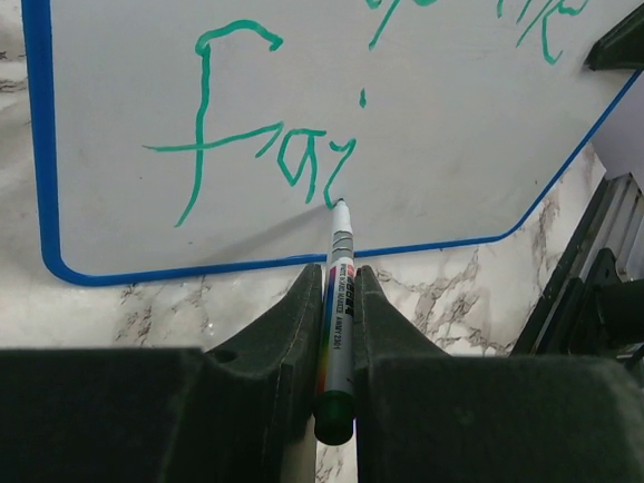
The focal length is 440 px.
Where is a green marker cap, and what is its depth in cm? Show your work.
Position in the image: (335, 405)
Endpoints: (334, 391), (334, 445)
Apparent size = 445 - 391 = 54 px
Real size ≈ 1.0 cm
Depth = focal length * real size / apparent size = 440 * 1.0 / 54 = 8.1 cm
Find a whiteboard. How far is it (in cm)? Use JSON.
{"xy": [221, 92], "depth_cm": 14.7}
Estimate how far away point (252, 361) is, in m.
0.073
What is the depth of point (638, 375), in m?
0.481
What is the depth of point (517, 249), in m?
0.407
